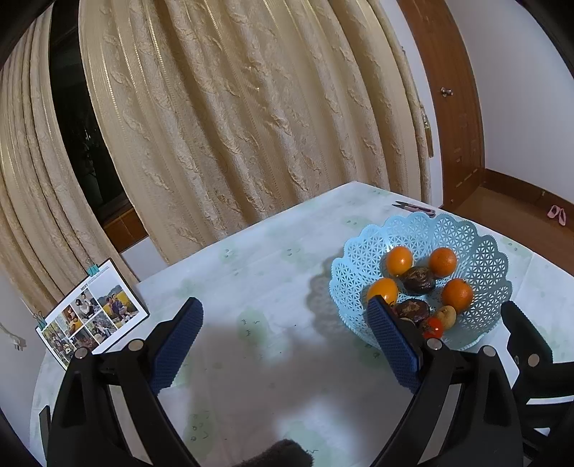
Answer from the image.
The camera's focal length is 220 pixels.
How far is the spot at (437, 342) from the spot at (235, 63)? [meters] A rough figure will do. 0.77 meters
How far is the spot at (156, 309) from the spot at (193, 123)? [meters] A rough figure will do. 0.55 meters
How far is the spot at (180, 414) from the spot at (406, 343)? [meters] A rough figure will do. 0.27 meters
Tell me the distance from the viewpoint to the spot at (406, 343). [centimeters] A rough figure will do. 7 centimeters
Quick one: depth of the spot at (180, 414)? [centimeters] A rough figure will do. 18 centimeters
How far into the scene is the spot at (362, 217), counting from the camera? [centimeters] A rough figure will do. 42 centimeters
